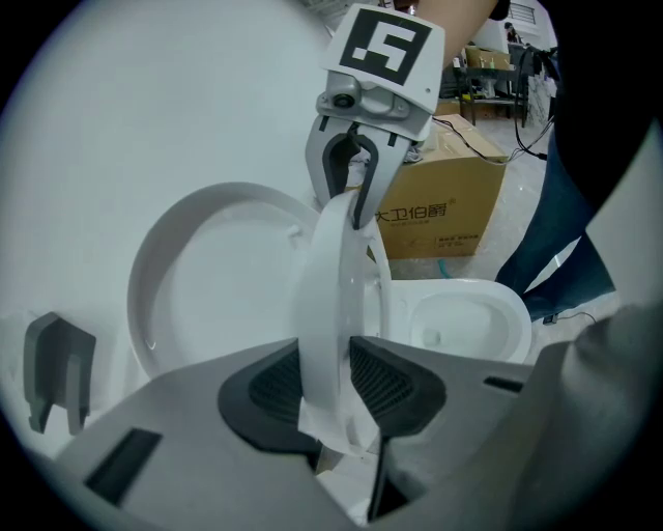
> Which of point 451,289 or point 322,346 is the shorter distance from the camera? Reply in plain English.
Point 322,346 is nearer the lens.
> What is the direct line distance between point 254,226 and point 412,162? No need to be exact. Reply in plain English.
Estimated: 585 mm.
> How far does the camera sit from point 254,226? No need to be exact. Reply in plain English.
Maybe 225 mm.
